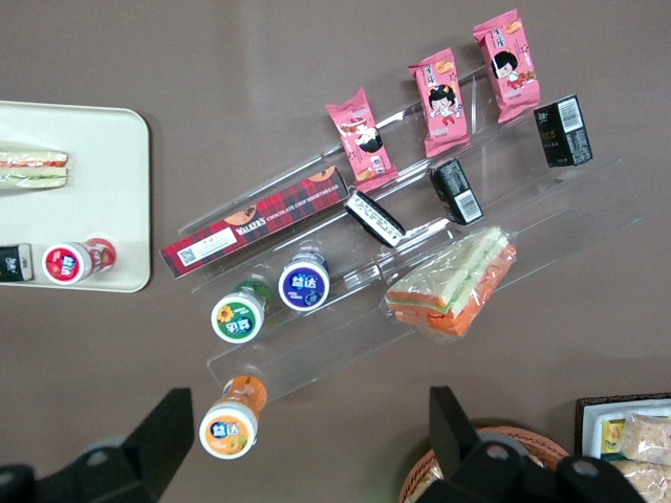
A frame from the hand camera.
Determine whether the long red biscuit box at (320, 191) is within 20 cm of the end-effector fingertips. No.
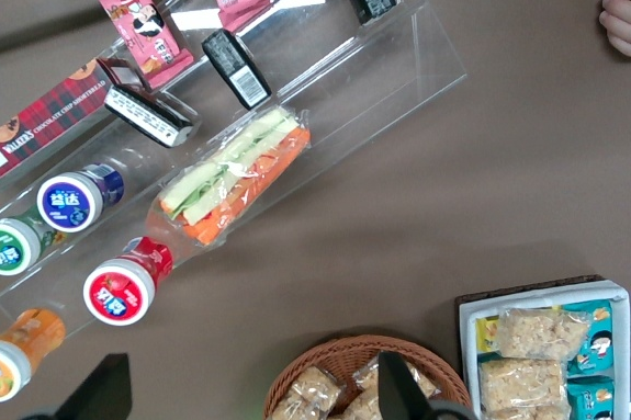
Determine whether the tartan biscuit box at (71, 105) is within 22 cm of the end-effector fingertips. No.
